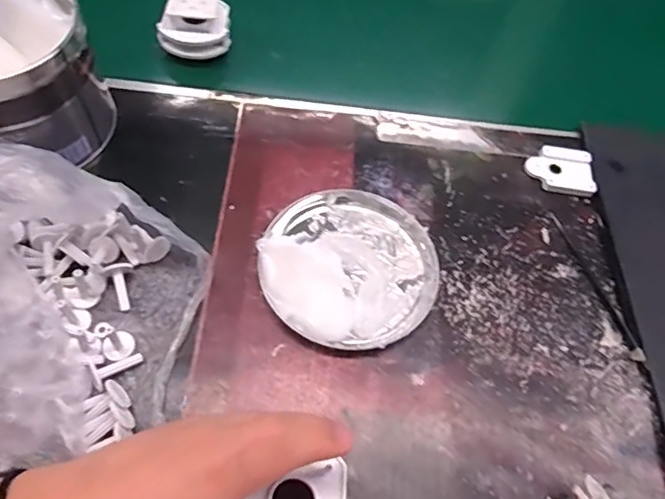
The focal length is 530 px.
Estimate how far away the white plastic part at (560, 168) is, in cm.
45.4
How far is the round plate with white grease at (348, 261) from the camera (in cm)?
38.5
